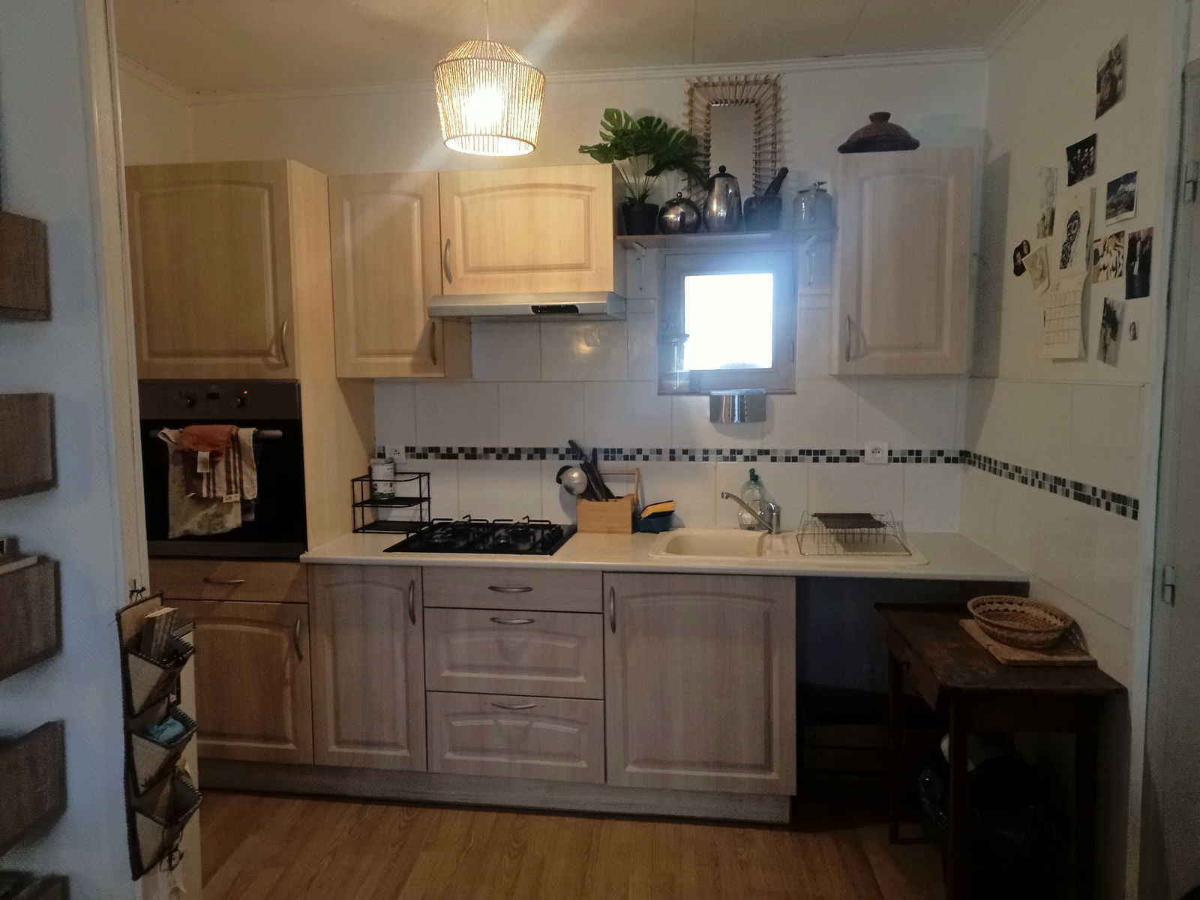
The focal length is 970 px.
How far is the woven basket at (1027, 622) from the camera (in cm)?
258.3
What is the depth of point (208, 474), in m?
3.162
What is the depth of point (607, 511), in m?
3.503
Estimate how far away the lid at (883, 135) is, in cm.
321.7
